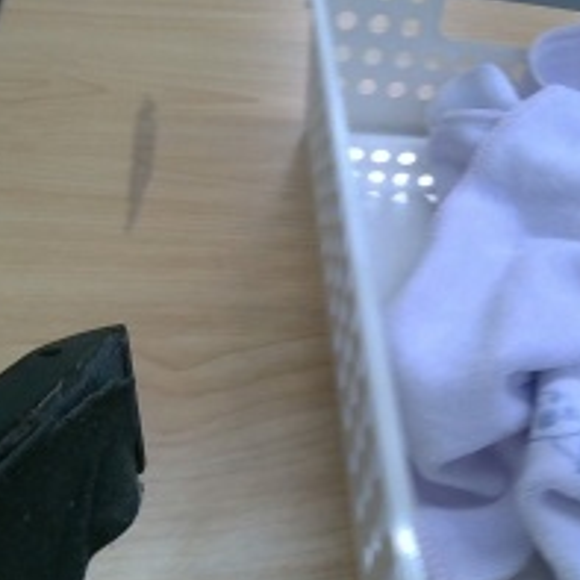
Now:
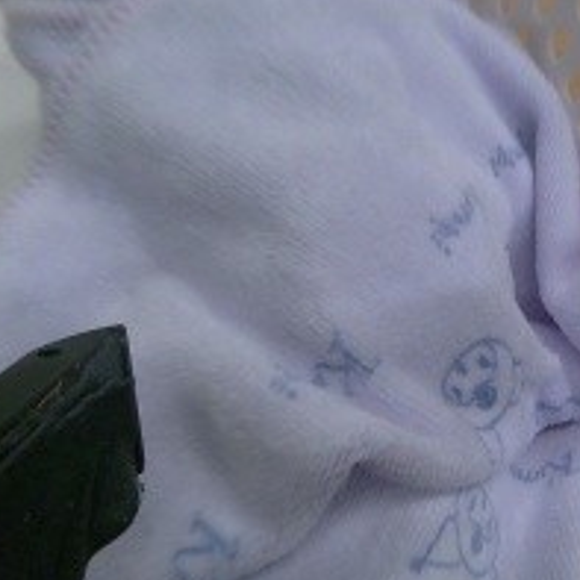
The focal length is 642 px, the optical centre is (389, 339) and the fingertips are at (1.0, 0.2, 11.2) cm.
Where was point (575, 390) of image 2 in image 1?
out of view
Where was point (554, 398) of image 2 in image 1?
out of view
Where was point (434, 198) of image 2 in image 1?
out of view
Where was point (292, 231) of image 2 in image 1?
out of view
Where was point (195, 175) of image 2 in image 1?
[566, 181]
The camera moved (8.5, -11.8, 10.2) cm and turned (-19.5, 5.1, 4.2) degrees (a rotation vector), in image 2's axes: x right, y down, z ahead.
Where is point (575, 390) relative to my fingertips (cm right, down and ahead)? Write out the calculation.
Match in image 1: out of view, so can't triangulate
Depth ≈ 15.9 cm
Right of the camera = (x - centre x) * depth / focal length = (575 - 389) * 15.9 / 642 = 4.6 cm
Down from the camera = (y - centre y) * depth / focal length = (390 - 339) * 15.9 / 642 = 1.3 cm
Offset = (right, down, depth) - fingertips = (4.6, 1.3, 15.9) - (1.0, 0.2, 11.2) = (3.6, 1.1, 4.7) cm
Between the fingers? no
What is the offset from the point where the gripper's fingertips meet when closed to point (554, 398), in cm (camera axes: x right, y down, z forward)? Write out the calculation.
Match in image 1: out of view, so can't triangulate
Depth ≈ 15.3 cm
Right of the camera = (x - centre x) * depth / focal length = (554 - 389) * 15.3 / 642 = 3.9 cm
Down from the camera = (y - centre y) * depth / focal length = (398 - 339) * 15.3 / 642 = 1.4 cm
Offset = (right, down, depth) - fingertips = (3.9, 1.4, 15.3) - (1.0, 0.2, 11.2) = (2.9, 1.2, 4.1) cm
Between the fingers? no
